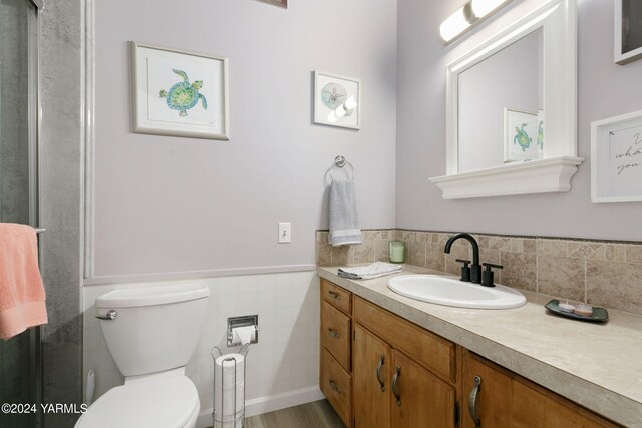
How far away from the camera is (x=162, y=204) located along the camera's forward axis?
4.79 feet

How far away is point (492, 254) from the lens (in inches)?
50.1

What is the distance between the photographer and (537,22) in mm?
1105

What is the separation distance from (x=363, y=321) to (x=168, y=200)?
1132 mm

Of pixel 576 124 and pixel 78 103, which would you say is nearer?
pixel 576 124

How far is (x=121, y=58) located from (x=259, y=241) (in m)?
1.13

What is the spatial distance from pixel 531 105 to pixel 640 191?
1.59 ft

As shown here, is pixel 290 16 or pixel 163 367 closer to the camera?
pixel 163 367

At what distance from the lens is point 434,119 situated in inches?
64.6

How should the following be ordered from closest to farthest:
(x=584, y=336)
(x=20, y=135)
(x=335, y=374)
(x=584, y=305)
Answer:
1. (x=584, y=336)
2. (x=584, y=305)
3. (x=20, y=135)
4. (x=335, y=374)

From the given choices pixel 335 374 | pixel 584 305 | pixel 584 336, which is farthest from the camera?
pixel 335 374

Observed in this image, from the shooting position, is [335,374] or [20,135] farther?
[335,374]

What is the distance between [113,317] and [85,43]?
1257 mm

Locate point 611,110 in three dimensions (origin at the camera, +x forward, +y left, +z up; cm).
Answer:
(91, -92, 33)

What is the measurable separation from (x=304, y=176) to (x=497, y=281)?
1118 millimetres

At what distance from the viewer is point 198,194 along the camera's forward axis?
152cm

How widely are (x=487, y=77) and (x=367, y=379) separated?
1467mm

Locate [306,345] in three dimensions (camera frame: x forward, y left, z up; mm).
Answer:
(1729, 88, -793)

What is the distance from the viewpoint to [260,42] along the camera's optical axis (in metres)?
1.63

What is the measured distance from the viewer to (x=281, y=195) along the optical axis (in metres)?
1.68

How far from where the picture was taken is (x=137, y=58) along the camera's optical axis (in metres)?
1.41

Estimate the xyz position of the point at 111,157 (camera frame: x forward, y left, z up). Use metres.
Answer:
(1.39, 1.01, 0.27)

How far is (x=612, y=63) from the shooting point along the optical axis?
2.98 ft
